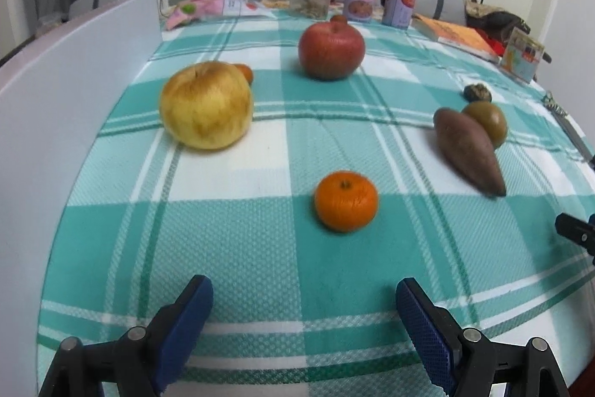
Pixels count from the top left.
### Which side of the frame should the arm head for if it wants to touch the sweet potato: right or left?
right

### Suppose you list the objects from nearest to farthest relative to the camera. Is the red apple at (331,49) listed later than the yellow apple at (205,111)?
yes

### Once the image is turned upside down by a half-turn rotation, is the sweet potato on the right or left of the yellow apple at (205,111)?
left

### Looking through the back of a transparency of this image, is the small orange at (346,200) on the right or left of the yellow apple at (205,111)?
left

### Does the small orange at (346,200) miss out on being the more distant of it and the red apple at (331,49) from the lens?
yes

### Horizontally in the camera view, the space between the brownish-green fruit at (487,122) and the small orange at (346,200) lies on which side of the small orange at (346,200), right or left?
right

